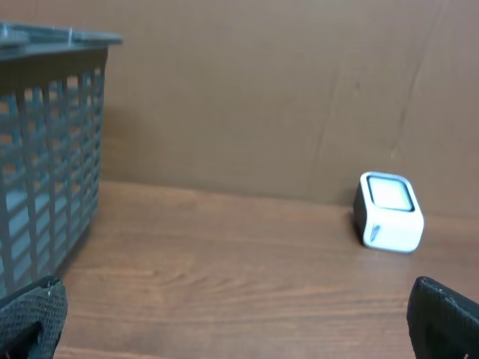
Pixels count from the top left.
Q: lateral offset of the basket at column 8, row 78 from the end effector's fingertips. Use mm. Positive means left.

+143

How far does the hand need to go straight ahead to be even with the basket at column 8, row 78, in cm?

14

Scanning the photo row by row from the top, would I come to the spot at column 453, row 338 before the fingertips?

no

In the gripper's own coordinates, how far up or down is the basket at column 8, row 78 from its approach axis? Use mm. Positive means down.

-40

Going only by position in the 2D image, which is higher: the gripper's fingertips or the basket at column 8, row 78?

the basket at column 8, row 78

